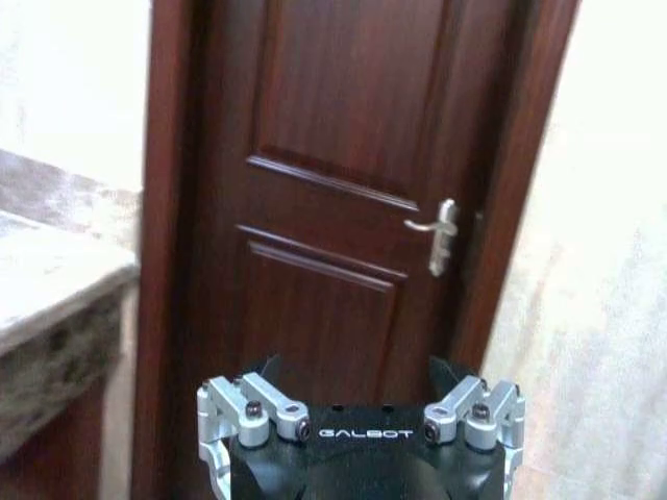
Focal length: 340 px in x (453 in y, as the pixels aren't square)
[request] Quick one: depth of the spot at (240, 405), in inches? Round it. Digits only.
[reply] 5
[request] Which is the far one, the spot at (304, 436) or the spot at (41, 205)?
[reply] spot at (41, 205)
[request] I'd like the distance from the camera to the spot at (486, 55). I need it in inches. Round it. Digits only.
[reply] 30
[request] For this image, determine the depth of the spot at (342, 255). I need it in inches. Round it. Digits only.
[reply] 34
[request] What's the range from the camera to the spot at (608, 375), in inches? Round it. Digits only.
[reply] 30
